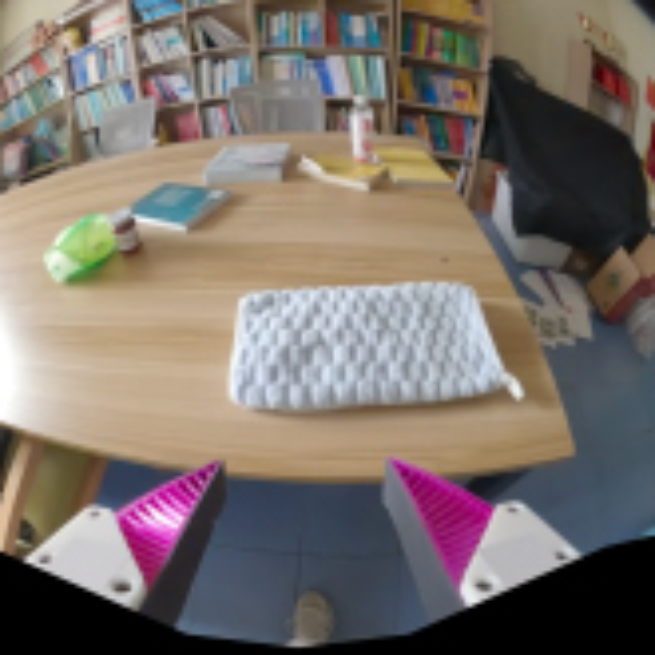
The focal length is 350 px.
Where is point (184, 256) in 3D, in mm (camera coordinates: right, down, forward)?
(-276, -141, 627)

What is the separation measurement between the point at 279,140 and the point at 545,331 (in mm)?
1510

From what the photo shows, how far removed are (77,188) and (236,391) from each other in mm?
1159

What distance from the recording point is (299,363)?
41.7 centimetres

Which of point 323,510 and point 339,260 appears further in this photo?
point 323,510

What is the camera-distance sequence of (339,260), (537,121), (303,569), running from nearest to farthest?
(339,260), (303,569), (537,121)

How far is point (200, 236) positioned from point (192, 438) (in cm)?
45.0

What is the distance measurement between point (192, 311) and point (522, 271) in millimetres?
1932

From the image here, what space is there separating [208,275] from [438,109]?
6.604ft

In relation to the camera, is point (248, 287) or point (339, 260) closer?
point (248, 287)

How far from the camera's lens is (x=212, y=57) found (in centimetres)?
156.9

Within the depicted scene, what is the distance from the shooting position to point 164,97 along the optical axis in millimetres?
1728

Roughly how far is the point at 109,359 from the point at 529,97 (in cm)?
244.9

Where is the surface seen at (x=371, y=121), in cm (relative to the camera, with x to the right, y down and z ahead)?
(12.9, -55.8, 81.8)

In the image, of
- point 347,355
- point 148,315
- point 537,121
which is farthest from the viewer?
point 537,121

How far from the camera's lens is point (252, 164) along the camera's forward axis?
0.84 m

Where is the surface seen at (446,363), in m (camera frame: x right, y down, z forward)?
(0.153, 0.045, 0.426)

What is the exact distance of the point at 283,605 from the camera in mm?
766

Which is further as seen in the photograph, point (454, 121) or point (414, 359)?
point (454, 121)

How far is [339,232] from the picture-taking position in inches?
26.86

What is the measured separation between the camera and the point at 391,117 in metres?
1.88

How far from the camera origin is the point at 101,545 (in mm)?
68

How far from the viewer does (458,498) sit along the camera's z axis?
111 mm
